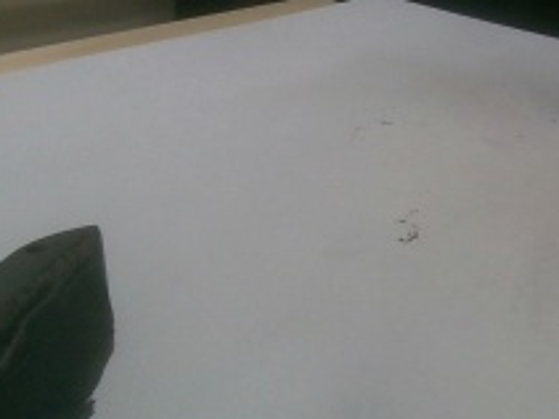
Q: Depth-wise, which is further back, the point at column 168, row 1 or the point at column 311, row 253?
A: The point at column 168, row 1
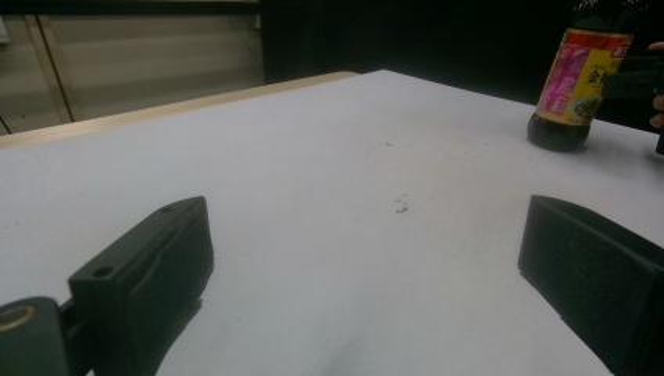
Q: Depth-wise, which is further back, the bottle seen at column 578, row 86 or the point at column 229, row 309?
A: The bottle seen at column 578, row 86
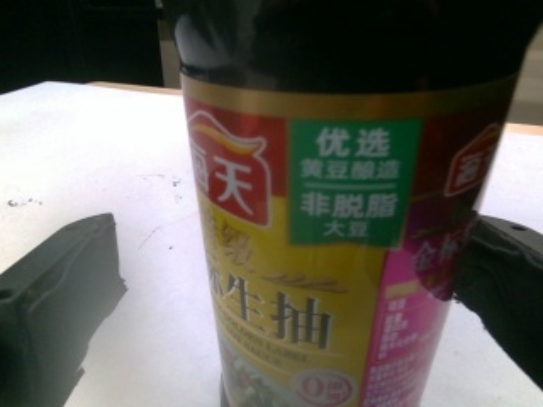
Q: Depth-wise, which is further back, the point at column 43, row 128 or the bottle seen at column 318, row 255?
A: The point at column 43, row 128
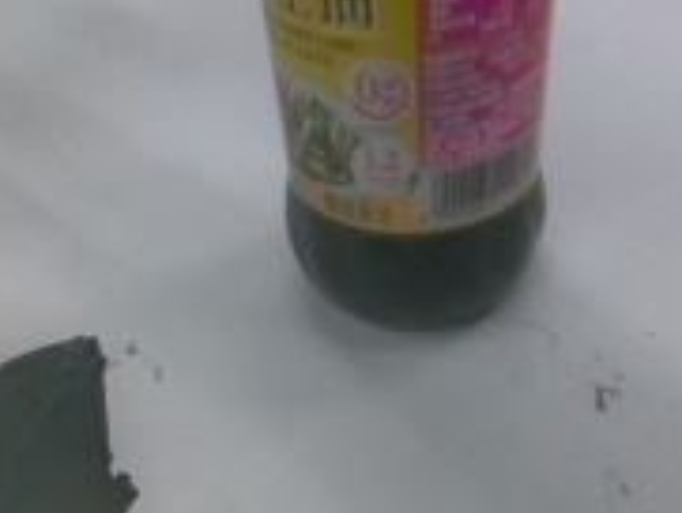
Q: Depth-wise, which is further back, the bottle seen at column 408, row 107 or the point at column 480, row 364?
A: The point at column 480, row 364
